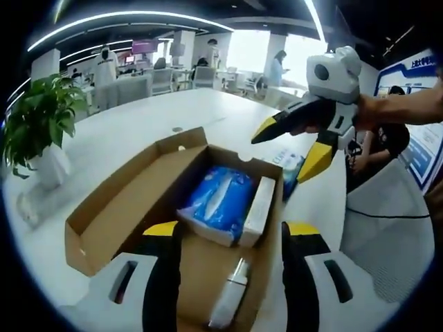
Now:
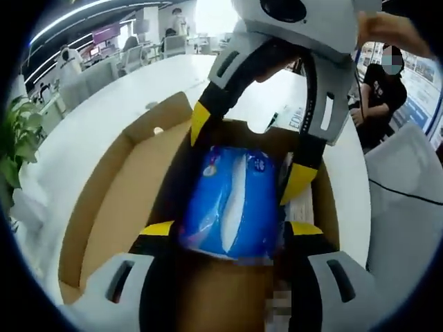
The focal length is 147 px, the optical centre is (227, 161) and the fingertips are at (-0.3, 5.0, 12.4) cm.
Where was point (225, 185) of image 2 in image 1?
[214, 187]
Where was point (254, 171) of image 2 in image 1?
[236, 183]
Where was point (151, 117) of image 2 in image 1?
[179, 138]
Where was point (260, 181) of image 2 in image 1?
[239, 189]
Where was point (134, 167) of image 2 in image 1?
[159, 167]
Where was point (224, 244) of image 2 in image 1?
[205, 218]
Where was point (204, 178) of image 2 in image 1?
[204, 181]
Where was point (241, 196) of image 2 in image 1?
[221, 195]
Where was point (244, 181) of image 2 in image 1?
[227, 187]
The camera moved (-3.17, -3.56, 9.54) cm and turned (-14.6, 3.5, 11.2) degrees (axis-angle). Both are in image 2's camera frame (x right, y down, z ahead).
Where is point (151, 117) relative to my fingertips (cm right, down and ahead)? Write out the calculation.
In image 1: (179, 138)
Lens distortion: too large to triangulate
Estimated depth ≈ 19.1 cm
Right of the camera ≈ -11.3 cm
Down from the camera ≈ -6.5 cm
From the fingertips = (right, down, depth) − fingertips = (-11.3, -6.5, 19.1) − (-0.3, 5.0, 12.4) = (-11.0, -11.5, 6.7) cm
Between the fingers? no
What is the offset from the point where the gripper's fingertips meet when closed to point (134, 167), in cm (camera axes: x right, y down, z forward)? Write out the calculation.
In image 1: (159, 167)
Lens distortion: too large to triangulate
Estimated depth ≈ 18.0 cm
Right of the camera ≈ -13.3 cm
Down from the camera ≈ 0.9 cm
From the fingertips = (right, down, depth) − fingertips = (-13.3, 0.9, 18.0) − (-0.3, 5.0, 12.4) = (-13.0, -4.1, 5.6) cm
Between the fingers? no
